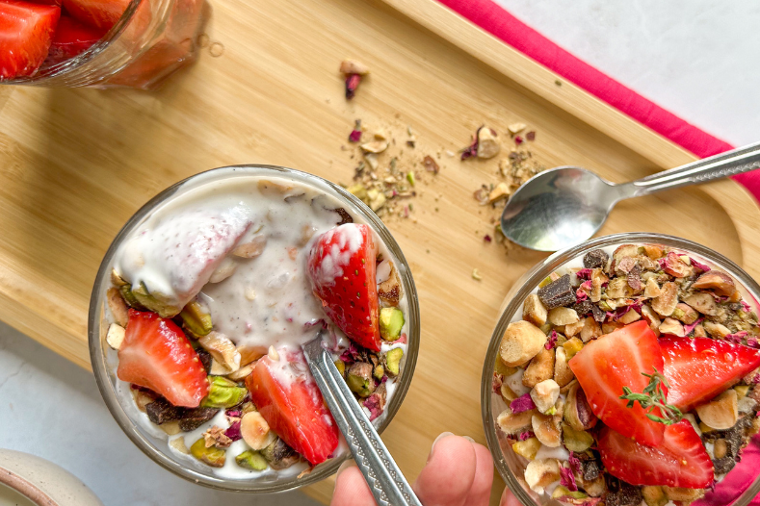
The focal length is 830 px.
Measured from the camera, the thyme sprig is 22.4 centimeters away.
The straight-line distance between the sliced strawberry seen at (618, 374) and the metal spoon seen at (595, 197) is 7.0 centimeters.
Along the camera's viewing axis, the sliced strawberry seen at (618, 374) is 22.9 centimeters out.
Relative to the camera, the metal spoon seen at (595, 197) sits at a depth of 27.9 centimeters.
The distance from the camera to the strawberry half seen at (348, 281) is 23.4 centimeters.
